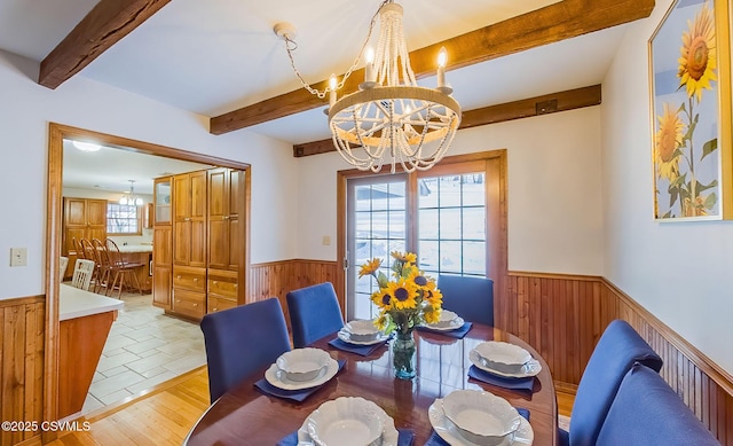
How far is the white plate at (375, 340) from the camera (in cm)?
156.7
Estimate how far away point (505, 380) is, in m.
1.162
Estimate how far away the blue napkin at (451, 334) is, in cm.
169.2
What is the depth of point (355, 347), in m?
1.491
